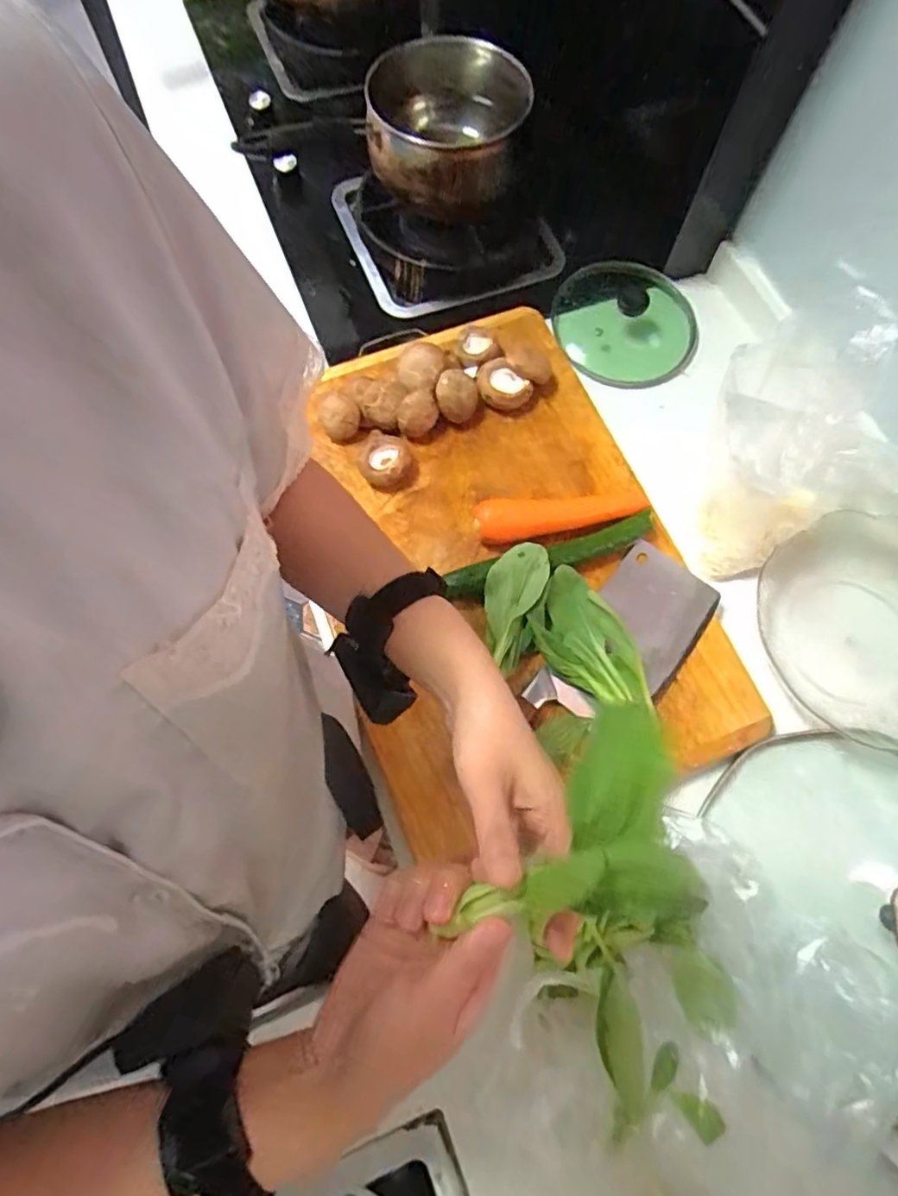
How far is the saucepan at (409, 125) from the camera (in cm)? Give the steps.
Edge pixels: (232, 144), (515, 144)
Physical size ≈ 33.5 cm
Size in pixels = 515 − 232 = 283 px
Focal length ≈ 610 px
Distance = focal length × physical size / size in pixels = 610 × 33.5 / 283 = 72.2 cm
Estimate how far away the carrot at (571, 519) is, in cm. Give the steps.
Edge pixels: (474, 518), (646, 509)
Physical size ≈ 17.7 cm
Size in pixels = √((646 − 474)² + (518 − 509)²) = 172 px
Distance = focal length × physical size / size in pixels = 610 × 17.7 / 172 = 62.8 cm
